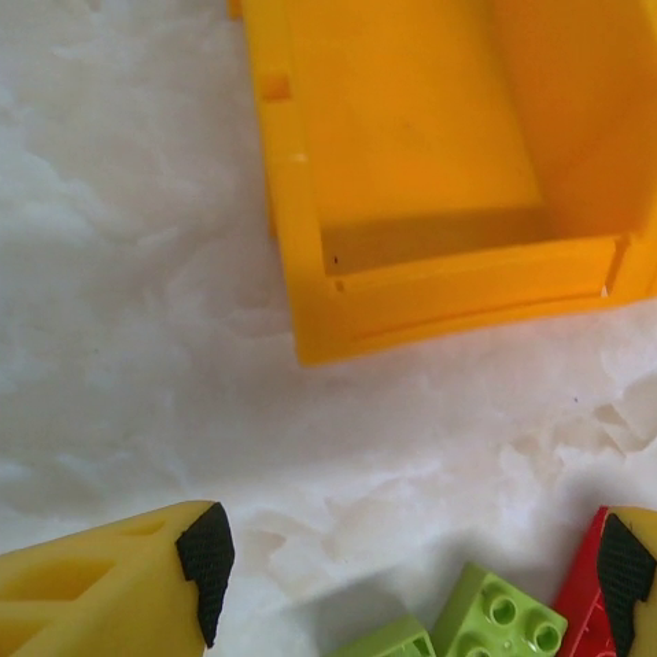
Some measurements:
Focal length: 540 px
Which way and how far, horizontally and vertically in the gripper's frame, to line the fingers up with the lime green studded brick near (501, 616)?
0.027 meters to the right and 0.077 meters down
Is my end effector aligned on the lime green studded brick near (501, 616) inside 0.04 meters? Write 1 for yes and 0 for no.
0
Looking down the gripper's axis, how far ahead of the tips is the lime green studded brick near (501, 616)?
0.040 meters
